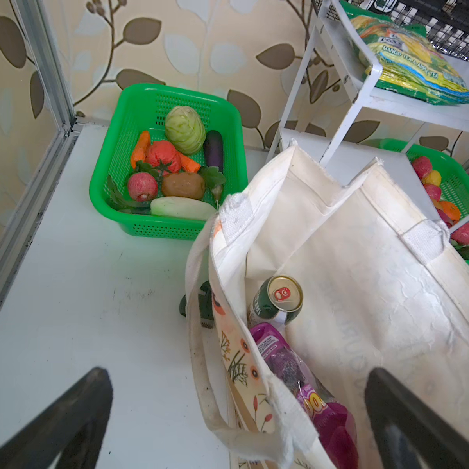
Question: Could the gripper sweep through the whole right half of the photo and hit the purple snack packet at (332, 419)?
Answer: yes

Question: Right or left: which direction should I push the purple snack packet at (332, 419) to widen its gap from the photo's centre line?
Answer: right

